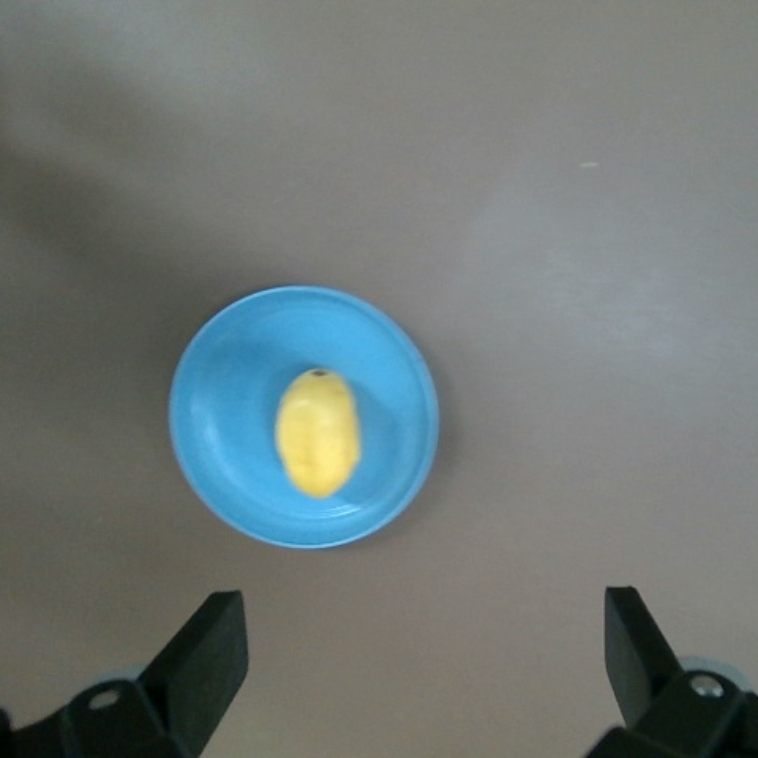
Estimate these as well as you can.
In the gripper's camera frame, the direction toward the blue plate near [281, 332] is up.
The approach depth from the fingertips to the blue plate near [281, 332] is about 30.0 cm.
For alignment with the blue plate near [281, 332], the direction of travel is left.
